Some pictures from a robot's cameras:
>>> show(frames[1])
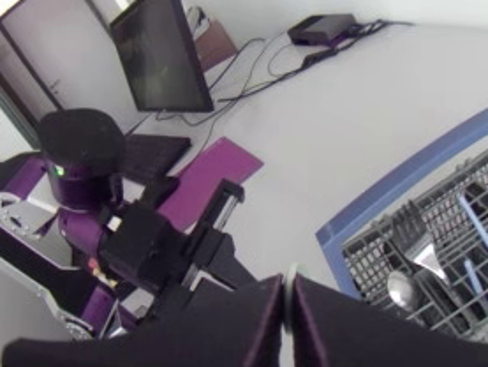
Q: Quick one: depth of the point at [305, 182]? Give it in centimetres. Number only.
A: 68.2
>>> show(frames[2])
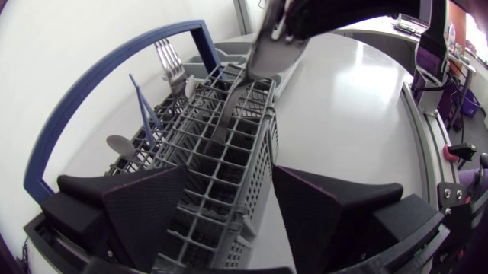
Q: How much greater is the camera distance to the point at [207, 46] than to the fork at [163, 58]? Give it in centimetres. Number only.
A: 3.2
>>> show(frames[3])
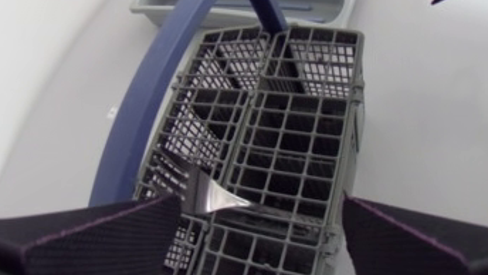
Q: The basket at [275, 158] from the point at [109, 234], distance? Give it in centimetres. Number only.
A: 14.9
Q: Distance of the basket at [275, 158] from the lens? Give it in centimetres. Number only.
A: 20.7
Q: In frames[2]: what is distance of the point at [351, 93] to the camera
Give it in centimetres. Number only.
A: 32.5
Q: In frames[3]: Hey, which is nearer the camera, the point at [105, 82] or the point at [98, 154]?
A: point at [98, 154]
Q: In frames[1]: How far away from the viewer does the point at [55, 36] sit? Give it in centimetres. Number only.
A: 396.9
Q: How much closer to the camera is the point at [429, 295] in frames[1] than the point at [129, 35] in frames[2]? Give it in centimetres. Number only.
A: 27.4
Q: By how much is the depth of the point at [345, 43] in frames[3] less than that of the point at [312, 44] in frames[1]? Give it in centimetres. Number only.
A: 95.9
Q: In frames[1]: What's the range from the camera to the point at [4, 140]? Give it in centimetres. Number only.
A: 253.9
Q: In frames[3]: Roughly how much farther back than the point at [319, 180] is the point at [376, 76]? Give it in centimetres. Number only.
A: 15.3
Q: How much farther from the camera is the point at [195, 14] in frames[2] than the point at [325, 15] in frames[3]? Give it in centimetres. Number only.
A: 40.5
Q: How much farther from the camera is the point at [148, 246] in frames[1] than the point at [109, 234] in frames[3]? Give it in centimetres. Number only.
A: 17.9
